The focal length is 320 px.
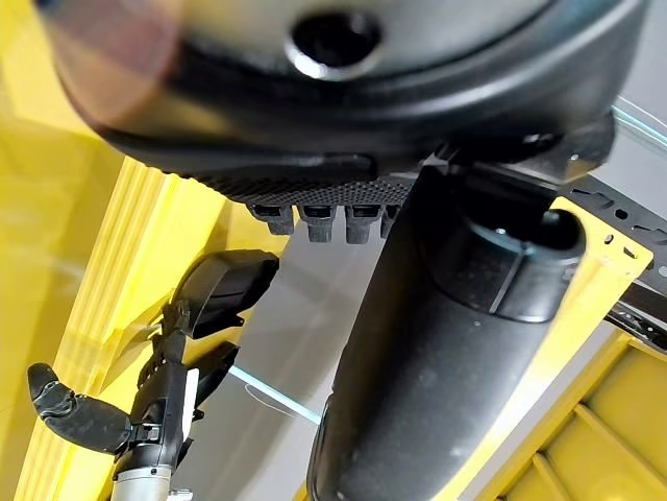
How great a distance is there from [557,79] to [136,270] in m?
0.372

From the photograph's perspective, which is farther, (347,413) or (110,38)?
(347,413)

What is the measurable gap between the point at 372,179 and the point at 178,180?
30.0cm

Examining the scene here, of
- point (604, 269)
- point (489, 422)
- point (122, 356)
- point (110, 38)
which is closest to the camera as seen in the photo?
point (110, 38)

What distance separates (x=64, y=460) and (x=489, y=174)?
1.819 ft

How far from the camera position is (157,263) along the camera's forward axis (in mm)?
346

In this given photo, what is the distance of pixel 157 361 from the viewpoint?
0.368 metres

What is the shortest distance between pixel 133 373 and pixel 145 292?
0.488 ft

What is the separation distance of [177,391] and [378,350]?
362 mm

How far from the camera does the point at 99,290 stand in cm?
32.2

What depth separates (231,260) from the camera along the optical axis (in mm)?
452

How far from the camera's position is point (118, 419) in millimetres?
311

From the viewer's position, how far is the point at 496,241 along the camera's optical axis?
0.049 m

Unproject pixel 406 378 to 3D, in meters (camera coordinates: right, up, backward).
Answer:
(0.011, -0.023, -0.063)

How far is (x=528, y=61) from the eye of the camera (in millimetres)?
37

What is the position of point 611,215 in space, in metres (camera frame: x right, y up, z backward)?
(0.223, 0.041, -0.268)

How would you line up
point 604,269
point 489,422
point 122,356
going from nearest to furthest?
point 489,422, point 604,269, point 122,356

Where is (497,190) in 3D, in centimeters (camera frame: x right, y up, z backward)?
(2.5, 1.2, -5.3)

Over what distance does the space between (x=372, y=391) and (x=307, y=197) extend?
60 millimetres

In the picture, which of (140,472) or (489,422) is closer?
(489,422)

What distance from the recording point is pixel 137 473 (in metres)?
0.299

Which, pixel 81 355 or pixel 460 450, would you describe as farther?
pixel 81 355

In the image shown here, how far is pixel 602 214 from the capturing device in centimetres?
26.9
